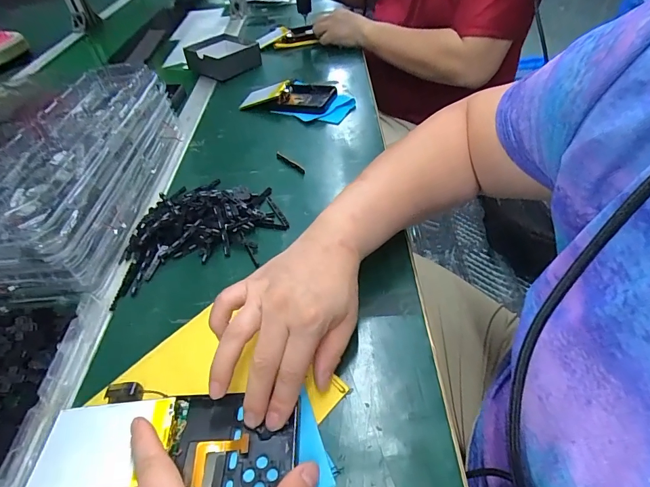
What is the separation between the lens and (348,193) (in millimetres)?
347

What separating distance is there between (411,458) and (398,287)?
5.85 inches

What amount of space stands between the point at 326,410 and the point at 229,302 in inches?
4.38

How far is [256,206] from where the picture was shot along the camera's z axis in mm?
465

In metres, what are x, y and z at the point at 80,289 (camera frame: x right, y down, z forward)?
(-0.240, 0.045, 0.373)

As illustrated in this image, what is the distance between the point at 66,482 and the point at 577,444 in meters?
0.302

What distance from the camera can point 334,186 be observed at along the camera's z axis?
0.491 m

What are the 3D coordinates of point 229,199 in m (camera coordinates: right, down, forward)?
(-0.116, -0.054, 0.458)

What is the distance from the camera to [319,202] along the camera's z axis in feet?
1.533

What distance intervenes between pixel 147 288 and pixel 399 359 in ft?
0.851

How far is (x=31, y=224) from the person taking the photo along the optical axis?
323mm

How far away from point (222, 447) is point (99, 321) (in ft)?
0.601

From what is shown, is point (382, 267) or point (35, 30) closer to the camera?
point (382, 267)

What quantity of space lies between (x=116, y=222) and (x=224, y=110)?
1.106 ft

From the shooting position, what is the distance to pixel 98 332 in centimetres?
35.6

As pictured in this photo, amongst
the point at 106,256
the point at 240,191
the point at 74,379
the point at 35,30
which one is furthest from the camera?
the point at 35,30

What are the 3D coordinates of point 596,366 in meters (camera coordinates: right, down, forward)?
(0.150, 0.068, 0.209)

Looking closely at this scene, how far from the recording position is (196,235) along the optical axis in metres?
0.417

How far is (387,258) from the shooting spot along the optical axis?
384mm

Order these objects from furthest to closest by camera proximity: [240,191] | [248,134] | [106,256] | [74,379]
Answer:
[248,134] > [240,191] > [106,256] > [74,379]

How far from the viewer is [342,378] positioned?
30.7 centimetres

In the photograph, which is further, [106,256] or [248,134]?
[248,134]

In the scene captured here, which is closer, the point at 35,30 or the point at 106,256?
the point at 106,256
